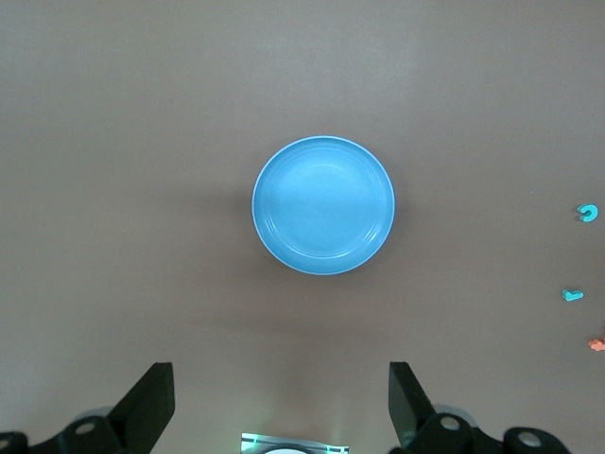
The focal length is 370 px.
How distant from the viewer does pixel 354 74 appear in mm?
481

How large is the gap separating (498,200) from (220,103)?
0.41 metres

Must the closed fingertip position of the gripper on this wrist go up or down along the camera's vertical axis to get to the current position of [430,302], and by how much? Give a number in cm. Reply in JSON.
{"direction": "down", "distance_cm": 4.8}

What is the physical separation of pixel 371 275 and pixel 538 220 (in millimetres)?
252

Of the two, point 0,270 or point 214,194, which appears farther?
point 0,270

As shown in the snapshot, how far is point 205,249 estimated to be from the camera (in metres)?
0.56

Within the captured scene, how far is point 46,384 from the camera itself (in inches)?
25.27

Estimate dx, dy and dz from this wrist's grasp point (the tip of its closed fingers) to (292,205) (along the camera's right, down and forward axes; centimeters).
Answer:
(-0.8, -9.9, 36.4)

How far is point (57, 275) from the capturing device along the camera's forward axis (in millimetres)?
581

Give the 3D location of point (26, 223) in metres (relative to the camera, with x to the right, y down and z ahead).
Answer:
(-0.428, -0.011, 0.558)

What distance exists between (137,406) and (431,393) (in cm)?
60.6

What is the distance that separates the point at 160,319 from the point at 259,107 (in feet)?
1.22

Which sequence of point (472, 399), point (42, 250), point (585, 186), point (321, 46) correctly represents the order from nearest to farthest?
point (321, 46), point (585, 186), point (42, 250), point (472, 399)

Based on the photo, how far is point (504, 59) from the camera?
469 millimetres

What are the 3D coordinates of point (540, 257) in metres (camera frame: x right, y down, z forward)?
(0.349, 0.040, 0.541)

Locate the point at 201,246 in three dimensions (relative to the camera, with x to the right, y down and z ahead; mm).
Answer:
(-157, 23, 557)

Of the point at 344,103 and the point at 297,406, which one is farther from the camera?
the point at 297,406

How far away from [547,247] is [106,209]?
659mm

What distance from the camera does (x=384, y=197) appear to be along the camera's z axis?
512 millimetres

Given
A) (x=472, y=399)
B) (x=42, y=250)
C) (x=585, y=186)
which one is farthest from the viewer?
(x=472, y=399)

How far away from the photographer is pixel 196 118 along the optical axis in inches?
19.88

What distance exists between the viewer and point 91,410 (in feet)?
2.14

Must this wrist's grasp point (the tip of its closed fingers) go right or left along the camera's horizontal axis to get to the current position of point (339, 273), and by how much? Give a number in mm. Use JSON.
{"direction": "right", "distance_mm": 63}

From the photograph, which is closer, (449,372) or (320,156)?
(320,156)

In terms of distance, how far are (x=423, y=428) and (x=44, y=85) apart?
61.5cm

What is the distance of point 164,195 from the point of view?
0.54 meters

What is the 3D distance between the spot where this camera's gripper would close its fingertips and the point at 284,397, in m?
0.52
